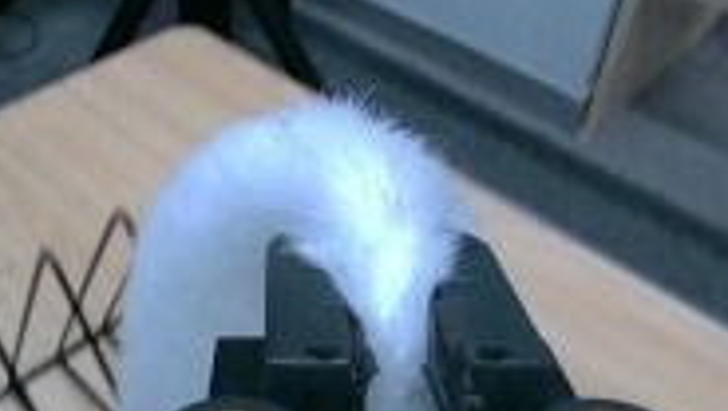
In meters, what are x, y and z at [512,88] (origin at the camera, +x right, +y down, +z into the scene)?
(0.280, -0.223, 1.688)

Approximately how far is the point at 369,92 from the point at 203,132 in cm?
110.0

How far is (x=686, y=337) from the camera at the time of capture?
0.53 meters

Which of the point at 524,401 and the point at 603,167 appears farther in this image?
the point at 603,167

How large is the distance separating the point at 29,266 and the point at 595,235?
1105mm

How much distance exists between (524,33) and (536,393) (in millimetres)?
1605

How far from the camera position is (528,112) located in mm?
1684

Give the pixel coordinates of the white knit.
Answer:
(314, 187)

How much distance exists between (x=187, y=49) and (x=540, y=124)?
1060 mm

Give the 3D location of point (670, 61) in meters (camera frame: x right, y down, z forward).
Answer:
(0.621, -0.293, 1.818)

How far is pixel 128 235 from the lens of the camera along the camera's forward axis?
1.821 feet

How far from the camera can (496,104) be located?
170.5 centimetres

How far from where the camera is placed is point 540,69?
5.377 ft

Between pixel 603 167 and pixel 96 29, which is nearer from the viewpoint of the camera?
pixel 603 167

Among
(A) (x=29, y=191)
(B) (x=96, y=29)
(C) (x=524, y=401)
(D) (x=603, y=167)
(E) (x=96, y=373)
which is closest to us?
(C) (x=524, y=401)

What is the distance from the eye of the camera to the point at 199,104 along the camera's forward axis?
2.185 ft

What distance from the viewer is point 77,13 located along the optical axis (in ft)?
6.11

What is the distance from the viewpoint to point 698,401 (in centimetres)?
49.4
